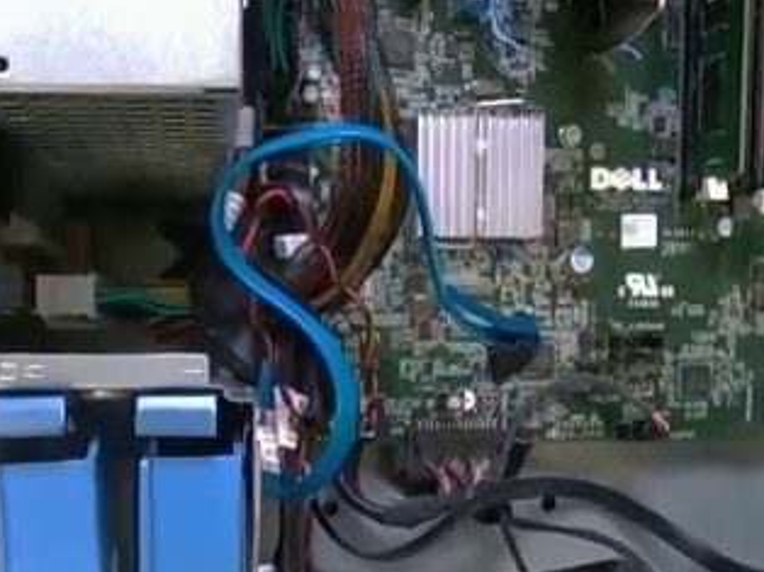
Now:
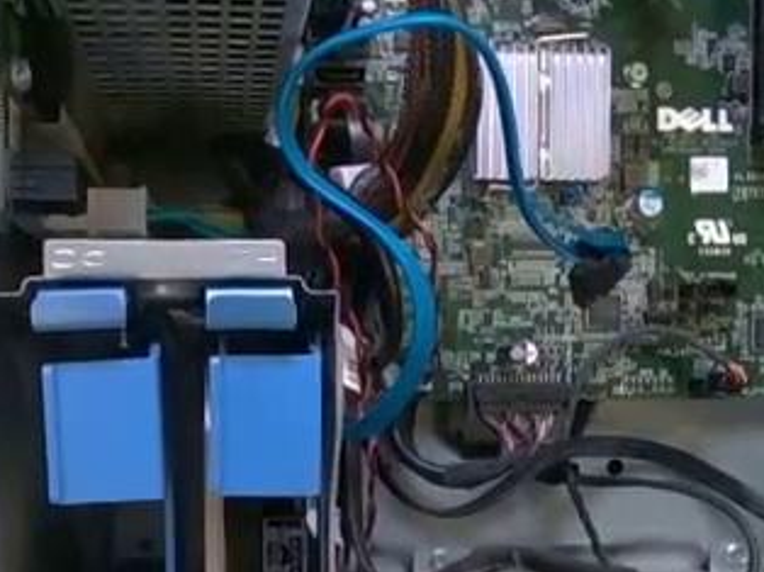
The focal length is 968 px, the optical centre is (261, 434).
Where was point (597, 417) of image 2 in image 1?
[531, 459]
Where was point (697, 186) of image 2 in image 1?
[627, 242]
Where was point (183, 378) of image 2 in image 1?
[120, 469]
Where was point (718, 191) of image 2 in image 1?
[648, 246]
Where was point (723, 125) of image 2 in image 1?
[653, 184]
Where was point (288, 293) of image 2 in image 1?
[210, 401]
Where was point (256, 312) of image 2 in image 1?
[180, 423]
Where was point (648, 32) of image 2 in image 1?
[582, 95]
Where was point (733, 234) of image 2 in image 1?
[661, 287]
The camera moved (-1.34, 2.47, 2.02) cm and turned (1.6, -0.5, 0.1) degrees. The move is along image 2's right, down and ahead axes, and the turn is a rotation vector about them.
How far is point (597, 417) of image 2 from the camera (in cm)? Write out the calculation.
Match in image 1: (531, 459)
Lens distortion: small
Corrected for the turn = (531, 459) rotated by (-1.6, 0.5, -0.1) degrees = (540, 486)
Shift in y = 486 - 417 = 69 px
Pixels from centre = 486 - 434 = 52 px
Depth = (focal length × move down - pixels from centre × move ahead) / shift = (968 × 2.47 - 52 × 2.02) / 69 = (2390.96 - 105.04) / 69 = 2285.92 / 69 = 33.1 cm
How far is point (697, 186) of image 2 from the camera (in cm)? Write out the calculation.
Match in image 1: (627, 242)
Lens distortion: small
Corrected for the turn = (627, 242) rotated by (-1.6, 0.5, -0.1) degrees = (634, 269)
Shift in y = 269 - 186 = 83 px
Pixels from centre = 269 - 434 = -165 px
Depth = (focal length × move down - pixels from centre × move ahead) / shift = (968 × 2.47 - (-165) × 2.02) / 83 = (2390.96 - (-333.3)) / 83 = 2724.26 / 83 = 32.8 cm
